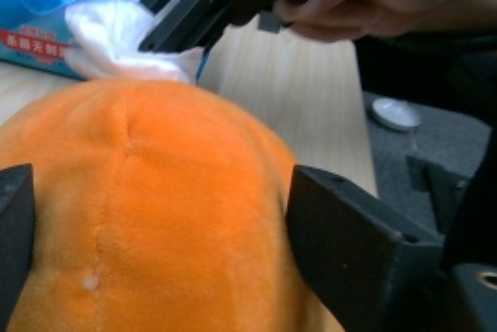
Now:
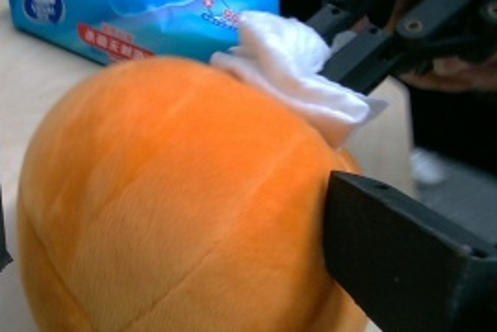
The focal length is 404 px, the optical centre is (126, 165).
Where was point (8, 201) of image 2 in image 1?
out of view
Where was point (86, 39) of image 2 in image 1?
[9, 45]
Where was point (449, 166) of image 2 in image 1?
[424, 108]
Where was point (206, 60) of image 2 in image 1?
hidden
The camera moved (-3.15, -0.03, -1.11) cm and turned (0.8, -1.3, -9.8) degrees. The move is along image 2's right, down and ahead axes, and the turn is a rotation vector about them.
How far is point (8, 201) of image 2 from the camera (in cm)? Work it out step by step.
In image 1: out of view, so can't triangulate
Depth by eye ≈ 20.5 cm
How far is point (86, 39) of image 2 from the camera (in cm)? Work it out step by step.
In image 1: (9, 45)
Lens distortion: small
Without the rotation = (9, 45) rotated by (-0.8, 1.3, 9.8) degrees = (41, 35)
Disparity in x = 41 - 86 = -45 px
Pixels from centre = 41 - 126 = -85 px
Depth = (focal length × move right - pixels from centre × move ahead) / disparity = (404 × (-3.15) - (-85) × (-1.11)) / (-45) = (-1272.6 - 94.35) / (-45) = -1366.95 / (-45) = 30.4 cm
